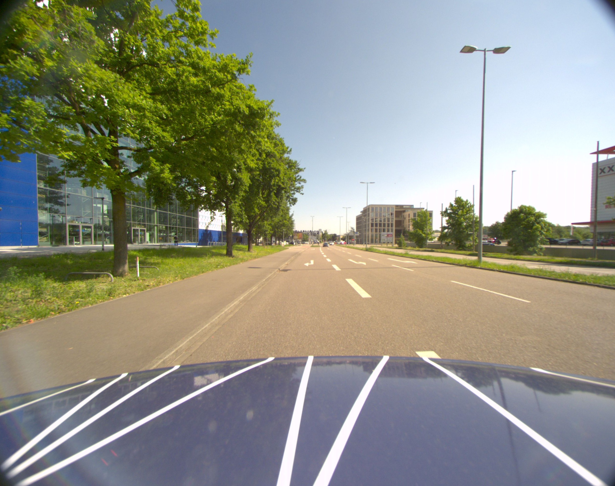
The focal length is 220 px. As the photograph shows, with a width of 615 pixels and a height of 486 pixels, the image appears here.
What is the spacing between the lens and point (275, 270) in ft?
42.3

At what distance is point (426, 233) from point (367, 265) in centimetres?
5020

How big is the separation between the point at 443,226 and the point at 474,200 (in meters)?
7.19

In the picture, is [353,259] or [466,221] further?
[466,221]

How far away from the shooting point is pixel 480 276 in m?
9.71

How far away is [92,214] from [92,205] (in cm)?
94

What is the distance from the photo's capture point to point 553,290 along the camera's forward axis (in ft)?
22.6

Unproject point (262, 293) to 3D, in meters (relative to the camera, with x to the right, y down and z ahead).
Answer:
(-1.52, 1.72, 7.59)

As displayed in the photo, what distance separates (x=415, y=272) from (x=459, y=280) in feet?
8.40

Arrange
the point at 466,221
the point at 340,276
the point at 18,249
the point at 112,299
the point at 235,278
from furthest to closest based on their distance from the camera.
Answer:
the point at 466,221 > the point at 18,249 > the point at 340,276 > the point at 235,278 > the point at 112,299

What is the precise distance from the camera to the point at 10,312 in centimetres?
479

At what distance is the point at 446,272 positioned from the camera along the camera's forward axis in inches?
438

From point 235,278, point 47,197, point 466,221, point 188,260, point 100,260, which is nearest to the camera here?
point 235,278

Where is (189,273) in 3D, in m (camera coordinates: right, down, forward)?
(-5.41, 1.40, 10.36)

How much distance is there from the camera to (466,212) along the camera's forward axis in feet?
137

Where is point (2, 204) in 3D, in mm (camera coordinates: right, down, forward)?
(-23087, -2867, 17322)

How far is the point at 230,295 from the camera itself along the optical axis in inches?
269

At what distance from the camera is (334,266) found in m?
14.9

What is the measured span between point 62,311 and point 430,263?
17402mm

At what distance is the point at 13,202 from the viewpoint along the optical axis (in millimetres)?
18004

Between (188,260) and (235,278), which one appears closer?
(235,278)

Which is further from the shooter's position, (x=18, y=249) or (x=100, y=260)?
(x=18, y=249)

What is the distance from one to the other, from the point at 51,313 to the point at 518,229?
40792 millimetres
